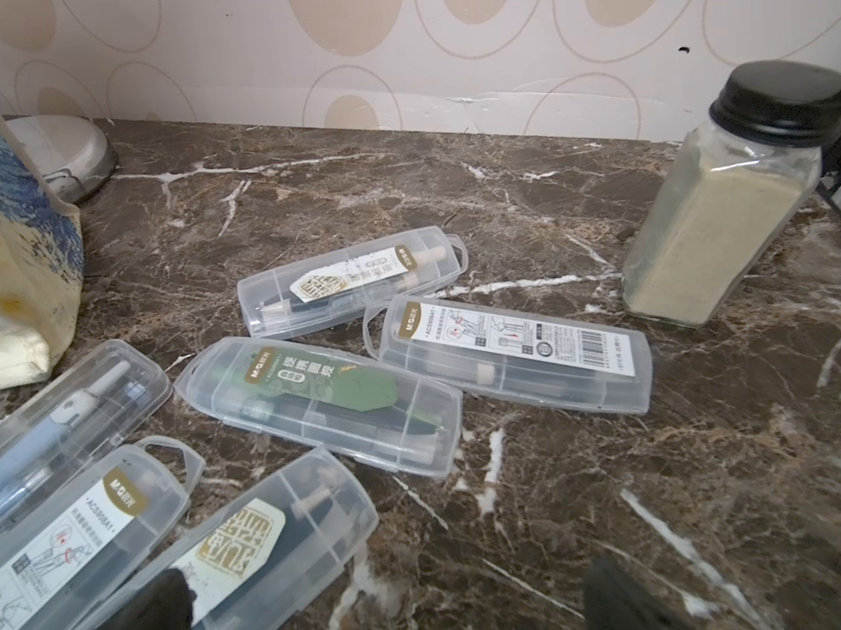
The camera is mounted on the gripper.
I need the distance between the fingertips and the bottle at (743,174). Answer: 19.7 centimeters
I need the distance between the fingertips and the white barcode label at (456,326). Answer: 12.9 centimeters
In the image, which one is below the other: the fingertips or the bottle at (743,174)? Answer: the fingertips
